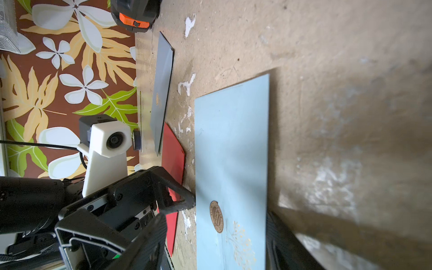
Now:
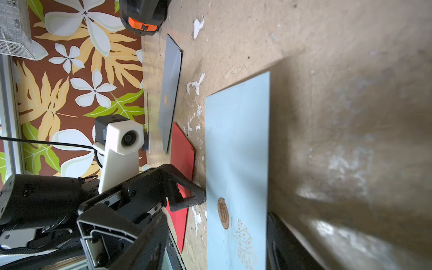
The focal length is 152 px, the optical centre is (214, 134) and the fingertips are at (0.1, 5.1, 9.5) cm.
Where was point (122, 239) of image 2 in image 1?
[103, 248]
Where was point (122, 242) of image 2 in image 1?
[105, 249]
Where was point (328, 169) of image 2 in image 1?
[316, 181]
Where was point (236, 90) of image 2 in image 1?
[229, 92]
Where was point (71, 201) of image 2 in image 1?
[54, 205]
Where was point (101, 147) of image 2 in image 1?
[85, 149]
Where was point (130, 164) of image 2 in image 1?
[117, 166]
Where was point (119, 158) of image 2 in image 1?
[104, 161]
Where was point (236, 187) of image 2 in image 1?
[232, 189]
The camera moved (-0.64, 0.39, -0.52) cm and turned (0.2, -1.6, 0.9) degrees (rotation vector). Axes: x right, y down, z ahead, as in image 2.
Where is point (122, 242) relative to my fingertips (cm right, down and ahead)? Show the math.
Same point in image 1: (105, 249)
Lens distortion: small
Without the rotation = (105, 249) rotated by (-0.2, 1.6, -0.9) degrees = (113, 249)
Shift in x = 113 − 122 = -9 px, too small to triangulate
Depth by eye ≈ 15.6 cm
Right of the camera ≈ -9.6 cm
Down from the camera ≈ 10.3 cm
From the fingertips = (right, down, depth) − fingertips = (-9.6, 10.3, 15.6) − (0.1, 5.1, 9.5) = (-9.7, 5.2, 6.1) cm
Between the fingers? no
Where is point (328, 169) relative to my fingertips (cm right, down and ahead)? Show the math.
Same point in image 1: (316, 181)
Lens distortion: small, but non-square pixels can throw off triangulation
Depth by eye ≈ 7.6 cm
Right of the camera = (x − centre x) × depth / focal length = (328 − 214) × 7.6 / 152 = 5.7 cm
Down from the camera = (y − centre y) × depth / focal length = (169 − 134) × 7.6 / 152 = 1.8 cm
From the fingertips = (right, down, depth) − fingertips = (5.7, 1.8, 7.6) − (0.1, 5.1, 9.5) = (5.6, -3.3, -1.9) cm
Between the fingers? no
